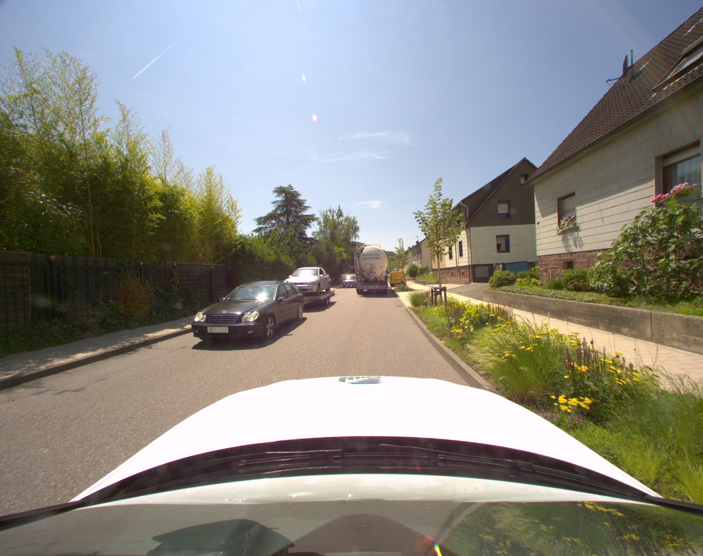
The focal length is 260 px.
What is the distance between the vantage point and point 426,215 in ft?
33.1

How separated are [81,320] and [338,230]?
5108cm

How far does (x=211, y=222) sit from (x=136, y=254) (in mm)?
4014

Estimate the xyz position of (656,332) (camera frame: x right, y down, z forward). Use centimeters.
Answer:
(548, 101, 481)

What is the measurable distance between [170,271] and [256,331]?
5415mm

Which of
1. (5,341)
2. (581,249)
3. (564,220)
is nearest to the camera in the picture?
(5,341)

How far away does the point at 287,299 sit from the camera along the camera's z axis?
304 inches

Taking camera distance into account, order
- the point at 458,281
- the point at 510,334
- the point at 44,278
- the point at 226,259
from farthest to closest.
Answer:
the point at 458,281
the point at 226,259
the point at 44,278
the point at 510,334

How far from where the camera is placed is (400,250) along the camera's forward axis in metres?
24.9

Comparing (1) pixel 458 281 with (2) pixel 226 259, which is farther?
(1) pixel 458 281

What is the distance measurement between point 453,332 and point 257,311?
460 cm

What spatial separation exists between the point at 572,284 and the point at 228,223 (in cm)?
1415

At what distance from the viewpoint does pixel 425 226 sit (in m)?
9.85

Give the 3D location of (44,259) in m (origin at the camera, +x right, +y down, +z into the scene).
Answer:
(-6.96, -0.37, 5.87)

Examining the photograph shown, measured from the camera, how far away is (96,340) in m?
6.08

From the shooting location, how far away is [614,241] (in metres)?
6.83

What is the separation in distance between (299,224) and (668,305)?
40.2 m

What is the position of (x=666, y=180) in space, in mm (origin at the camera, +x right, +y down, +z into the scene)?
(8557, -2597, 7252)

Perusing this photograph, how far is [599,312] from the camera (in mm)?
6036

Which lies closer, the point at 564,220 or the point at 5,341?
the point at 5,341

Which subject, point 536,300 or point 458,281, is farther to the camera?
point 458,281

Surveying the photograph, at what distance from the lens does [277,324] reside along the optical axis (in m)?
6.96

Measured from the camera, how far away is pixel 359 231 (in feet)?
176
